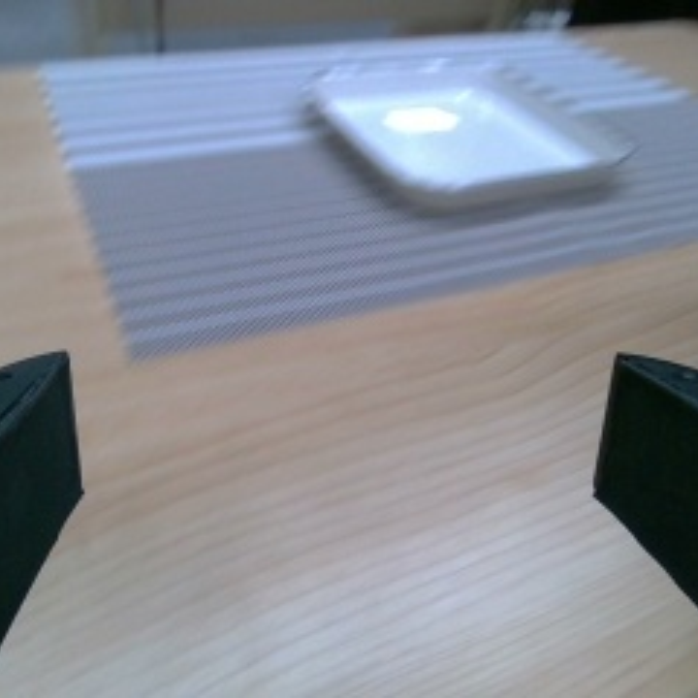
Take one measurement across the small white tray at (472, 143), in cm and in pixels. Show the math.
Real size ≈ 16.0 cm
Edges: (343, 137), (628, 142)
Size in the image = √((628 - 343)² + (142 - 137)²) = 285 px
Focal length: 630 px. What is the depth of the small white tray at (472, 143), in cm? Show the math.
Distance = focal length × real size / size in the image = 630 × 16.0 / 285 = 35.4 cm
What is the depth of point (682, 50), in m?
0.551
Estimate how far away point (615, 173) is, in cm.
36.6
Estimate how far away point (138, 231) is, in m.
0.286
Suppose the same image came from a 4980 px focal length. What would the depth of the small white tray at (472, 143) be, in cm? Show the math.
Distance = focal length × real size / size in the image = 4980 × 16.0 / 285 = 279.6 cm
